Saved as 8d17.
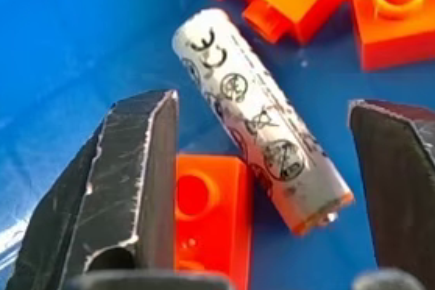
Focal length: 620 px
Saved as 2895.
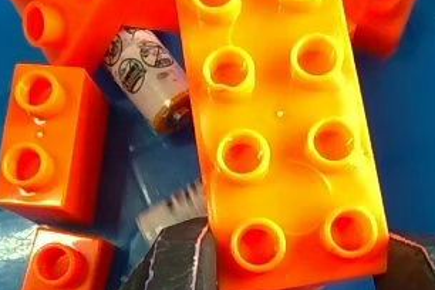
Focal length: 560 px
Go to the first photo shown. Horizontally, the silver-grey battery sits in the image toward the right.
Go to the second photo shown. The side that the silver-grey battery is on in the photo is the left.
